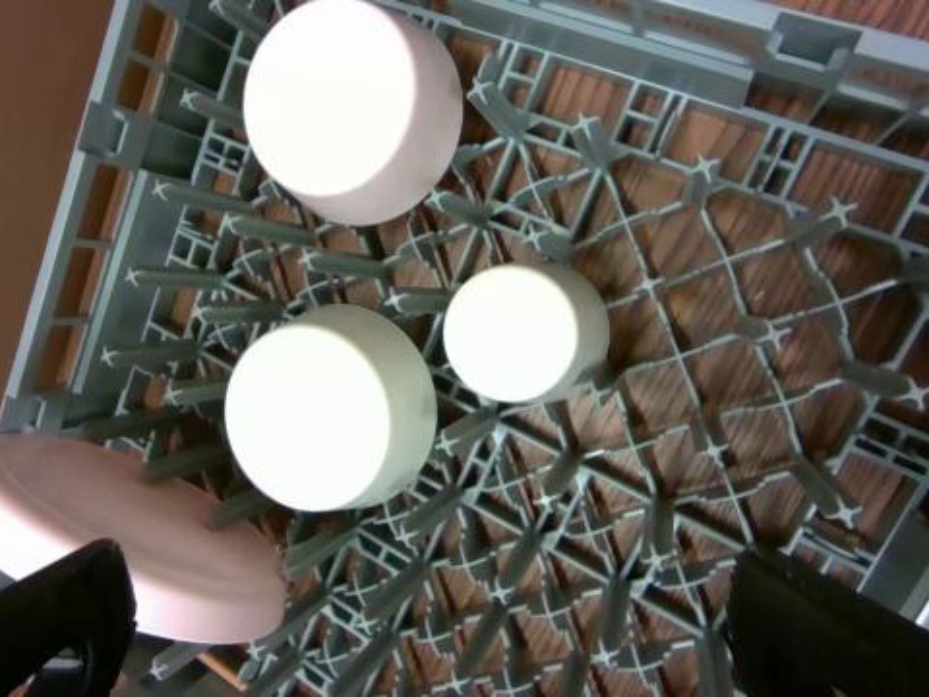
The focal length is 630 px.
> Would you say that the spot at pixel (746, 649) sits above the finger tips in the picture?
No
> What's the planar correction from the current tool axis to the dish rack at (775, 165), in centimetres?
Right by 17.5 cm, up by 2.3 cm
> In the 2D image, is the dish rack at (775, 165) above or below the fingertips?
Above
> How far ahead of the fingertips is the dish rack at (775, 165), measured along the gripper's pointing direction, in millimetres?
256 mm
